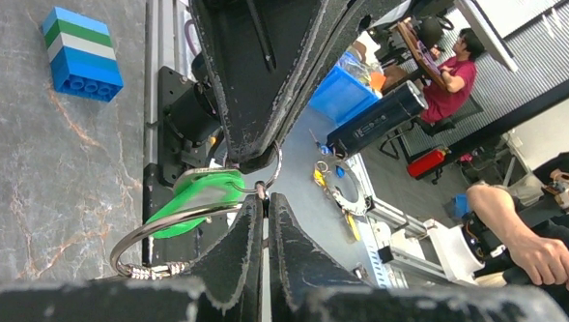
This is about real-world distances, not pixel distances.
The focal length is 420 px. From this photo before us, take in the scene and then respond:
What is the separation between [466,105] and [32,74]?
4.152m

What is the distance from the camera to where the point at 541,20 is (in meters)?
3.689

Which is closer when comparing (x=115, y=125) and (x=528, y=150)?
(x=115, y=125)

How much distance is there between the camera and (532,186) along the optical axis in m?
3.668

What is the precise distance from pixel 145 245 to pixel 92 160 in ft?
0.338

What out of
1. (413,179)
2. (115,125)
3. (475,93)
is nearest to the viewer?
(115,125)

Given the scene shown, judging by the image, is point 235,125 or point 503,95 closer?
point 235,125

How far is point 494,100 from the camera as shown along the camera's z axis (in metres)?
3.911

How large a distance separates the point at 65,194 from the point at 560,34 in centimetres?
428.1

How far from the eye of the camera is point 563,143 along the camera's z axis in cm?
359.0

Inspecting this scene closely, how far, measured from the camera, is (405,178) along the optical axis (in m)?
4.059

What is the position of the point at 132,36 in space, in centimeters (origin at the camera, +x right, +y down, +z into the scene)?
(-21.6, -17.8, 58.1)

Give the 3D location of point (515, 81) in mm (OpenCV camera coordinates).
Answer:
(2091, -721, 3814)

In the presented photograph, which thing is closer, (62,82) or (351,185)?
(62,82)

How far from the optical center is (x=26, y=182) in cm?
35.7

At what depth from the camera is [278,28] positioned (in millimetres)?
162

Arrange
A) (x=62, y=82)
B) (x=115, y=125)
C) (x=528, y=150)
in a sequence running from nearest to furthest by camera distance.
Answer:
(x=62, y=82) < (x=115, y=125) < (x=528, y=150)

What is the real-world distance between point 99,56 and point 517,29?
4.195m

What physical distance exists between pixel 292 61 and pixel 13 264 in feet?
0.957

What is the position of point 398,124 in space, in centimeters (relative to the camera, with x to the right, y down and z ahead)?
(22.7, -7.4, 84.1)

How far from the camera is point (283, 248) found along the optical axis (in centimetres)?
9.4

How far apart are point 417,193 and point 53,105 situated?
3997 mm

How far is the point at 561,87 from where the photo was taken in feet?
11.814
